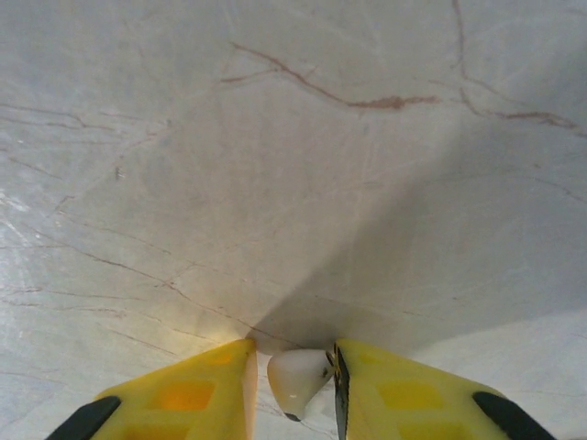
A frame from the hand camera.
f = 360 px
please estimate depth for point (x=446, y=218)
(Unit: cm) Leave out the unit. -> 6.6
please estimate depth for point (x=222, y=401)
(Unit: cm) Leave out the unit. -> 6.2
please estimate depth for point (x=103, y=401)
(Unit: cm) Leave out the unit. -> 6.2
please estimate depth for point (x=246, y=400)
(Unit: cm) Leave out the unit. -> 7.5
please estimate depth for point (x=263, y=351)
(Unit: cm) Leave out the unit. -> 9.3
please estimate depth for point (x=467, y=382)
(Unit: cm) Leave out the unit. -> 6.6
